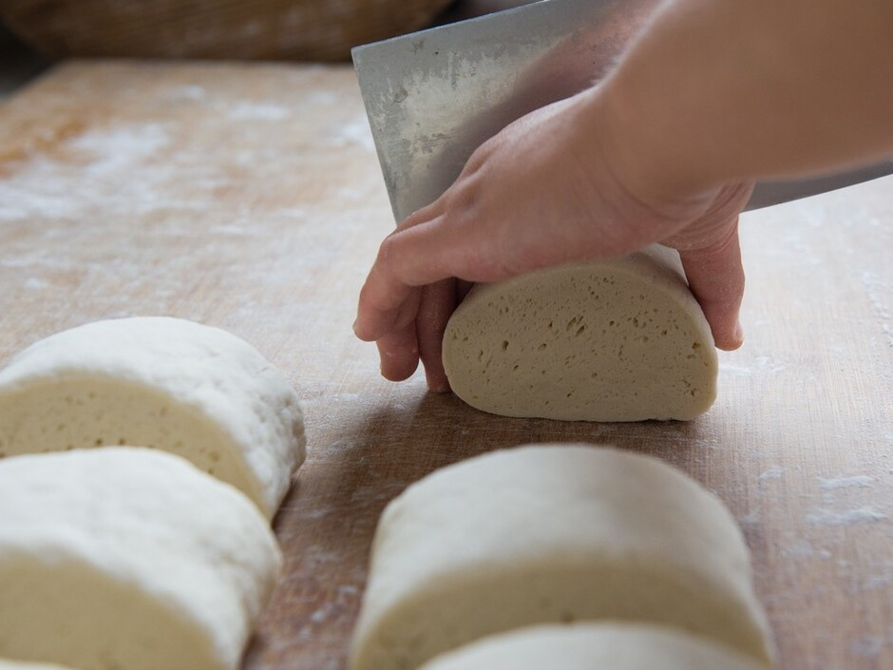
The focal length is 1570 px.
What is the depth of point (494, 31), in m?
0.464
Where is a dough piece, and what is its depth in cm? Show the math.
Location: (585, 343)
Edge pixels: (444, 347), (712, 339)
Apparent size = √((712 − 444)² + (347 − 339)²) = 268 px
Physical size ≈ 8.0 cm
Distance = focal length × physical size ÷ apparent size = 1570 × 8.0 ÷ 268 = 46.9 cm
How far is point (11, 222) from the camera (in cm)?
61.2
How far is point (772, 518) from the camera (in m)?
0.431
